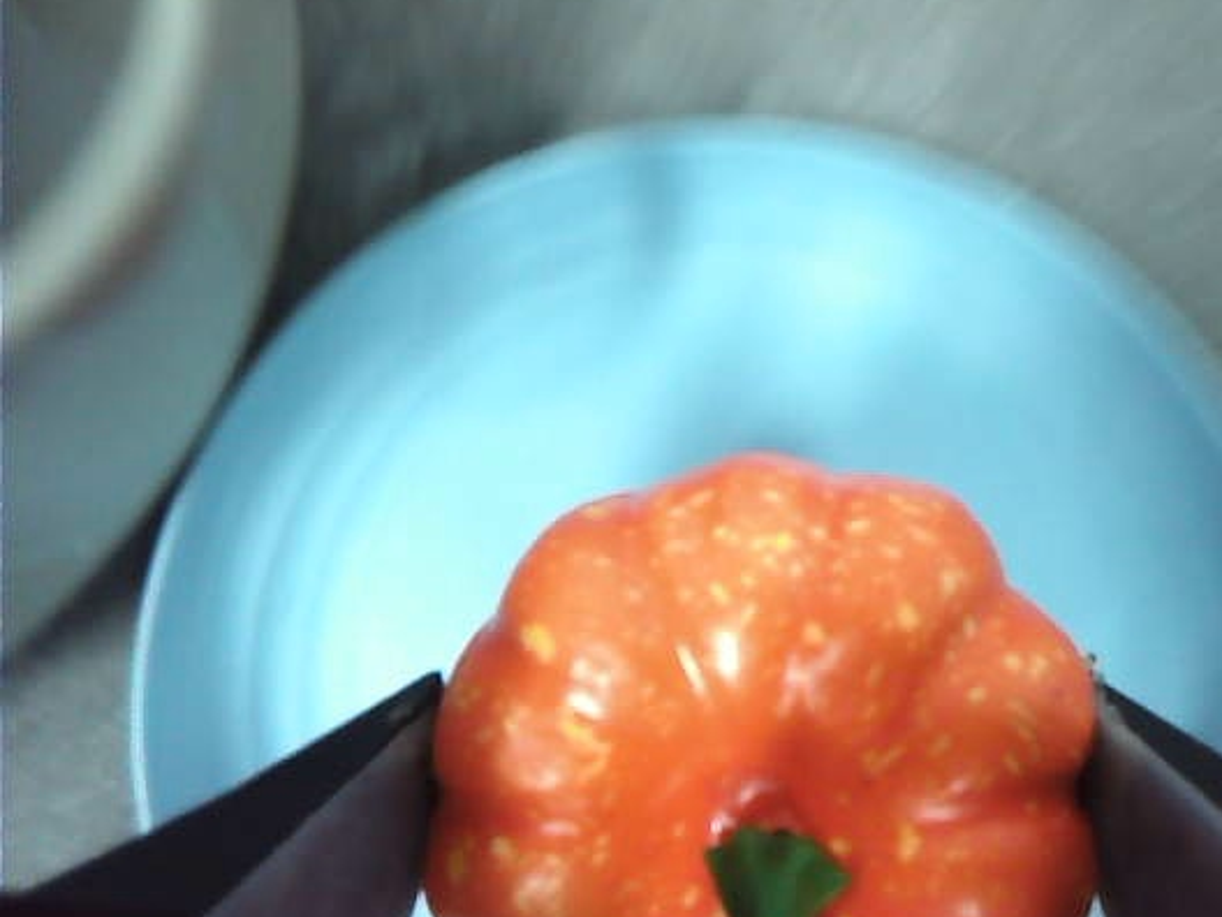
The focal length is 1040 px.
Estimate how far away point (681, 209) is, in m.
0.200
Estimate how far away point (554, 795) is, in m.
0.102
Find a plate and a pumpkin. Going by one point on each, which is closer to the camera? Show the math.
Plate: at (697, 341), depth ≈ 21.1 cm
Pumpkin: at (764, 746), depth ≈ 10.5 cm
Depths: 10.5 < 21.1
Answer: pumpkin
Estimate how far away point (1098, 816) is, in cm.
11.8
